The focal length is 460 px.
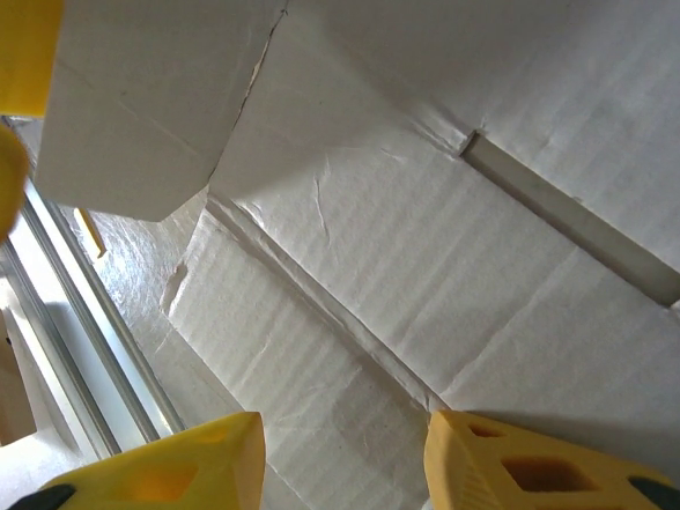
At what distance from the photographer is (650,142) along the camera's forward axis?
0.065 meters

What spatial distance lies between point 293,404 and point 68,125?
7.8cm

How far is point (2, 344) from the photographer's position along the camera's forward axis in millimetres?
203

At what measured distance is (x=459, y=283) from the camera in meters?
0.084

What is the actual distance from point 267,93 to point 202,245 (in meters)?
0.044

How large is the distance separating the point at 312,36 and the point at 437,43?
28mm

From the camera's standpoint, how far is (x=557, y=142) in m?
0.071

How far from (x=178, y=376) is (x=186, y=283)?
0.101ft

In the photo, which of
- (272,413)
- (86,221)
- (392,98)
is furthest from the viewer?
(86,221)

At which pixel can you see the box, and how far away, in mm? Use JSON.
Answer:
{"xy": [463, 217], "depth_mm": 81}

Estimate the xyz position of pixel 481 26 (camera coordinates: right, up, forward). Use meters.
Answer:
(0.023, 0.038, 0.075)

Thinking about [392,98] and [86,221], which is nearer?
[392,98]

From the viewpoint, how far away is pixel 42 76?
9.0 cm

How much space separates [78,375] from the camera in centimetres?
17.6

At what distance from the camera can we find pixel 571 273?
7.3cm

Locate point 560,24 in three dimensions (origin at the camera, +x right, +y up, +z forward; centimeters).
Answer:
(3.3, 3.5, 6.9)

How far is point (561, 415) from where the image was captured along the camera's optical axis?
0.077m

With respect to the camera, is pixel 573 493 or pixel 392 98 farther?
pixel 392 98
